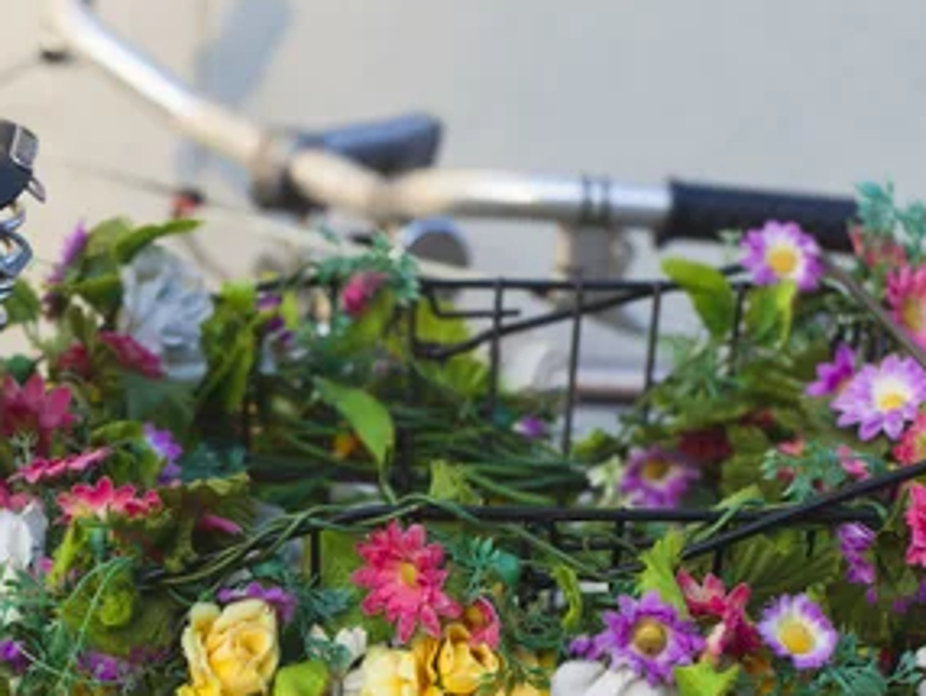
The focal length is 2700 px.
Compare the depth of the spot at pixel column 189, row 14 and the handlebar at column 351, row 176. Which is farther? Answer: spot at pixel column 189, row 14
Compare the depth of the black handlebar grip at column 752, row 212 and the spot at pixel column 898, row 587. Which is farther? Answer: black handlebar grip at column 752, row 212
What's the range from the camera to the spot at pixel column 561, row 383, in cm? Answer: 145.7
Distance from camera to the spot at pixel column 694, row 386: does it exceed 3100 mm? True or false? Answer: false
